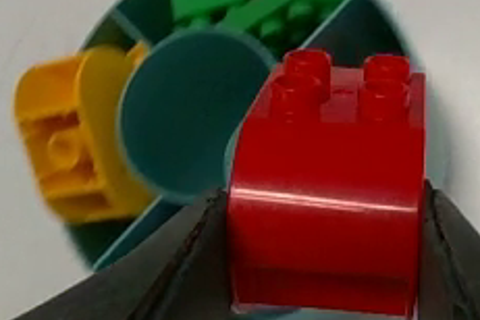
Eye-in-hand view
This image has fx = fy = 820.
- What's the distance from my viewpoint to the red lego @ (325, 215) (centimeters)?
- 13.4 centimeters
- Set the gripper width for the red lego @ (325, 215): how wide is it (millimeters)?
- 32 millimeters
